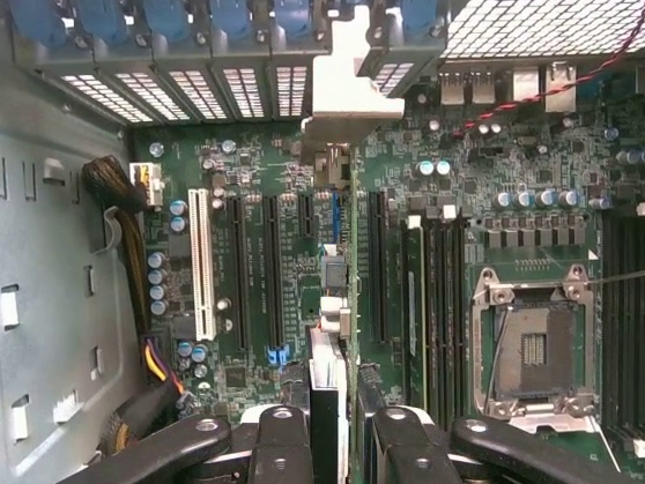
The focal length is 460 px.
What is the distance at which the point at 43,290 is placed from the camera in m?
0.166

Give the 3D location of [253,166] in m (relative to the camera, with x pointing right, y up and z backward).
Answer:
(-0.040, 0.044, -0.265)

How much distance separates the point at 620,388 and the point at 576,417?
3.5cm

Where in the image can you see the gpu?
(330,409)

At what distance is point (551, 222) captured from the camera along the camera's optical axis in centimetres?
27.9

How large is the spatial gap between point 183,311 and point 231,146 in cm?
10.1

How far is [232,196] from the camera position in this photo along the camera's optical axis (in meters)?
0.258

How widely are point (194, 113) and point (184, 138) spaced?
0.101 feet

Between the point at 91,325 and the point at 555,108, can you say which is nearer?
the point at 91,325

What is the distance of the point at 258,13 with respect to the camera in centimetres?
15.2

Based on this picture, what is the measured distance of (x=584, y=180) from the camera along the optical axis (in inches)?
11.02

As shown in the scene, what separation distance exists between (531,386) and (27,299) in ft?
0.895

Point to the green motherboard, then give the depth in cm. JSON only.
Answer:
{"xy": [514, 173], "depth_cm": 27.6}

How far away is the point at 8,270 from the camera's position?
0.145 m

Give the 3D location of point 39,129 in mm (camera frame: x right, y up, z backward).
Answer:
(-107, 43, -168)

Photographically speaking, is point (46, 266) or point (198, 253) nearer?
point (46, 266)

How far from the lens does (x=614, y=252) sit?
0.927 ft

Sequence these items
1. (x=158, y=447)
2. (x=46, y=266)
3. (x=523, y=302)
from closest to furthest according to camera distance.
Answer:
(x=158, y=447), (x=46, y=266), (x=523, y=302)

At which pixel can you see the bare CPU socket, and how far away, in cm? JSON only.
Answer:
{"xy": [535, 351], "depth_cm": 28.1}

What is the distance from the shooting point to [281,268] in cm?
26.8
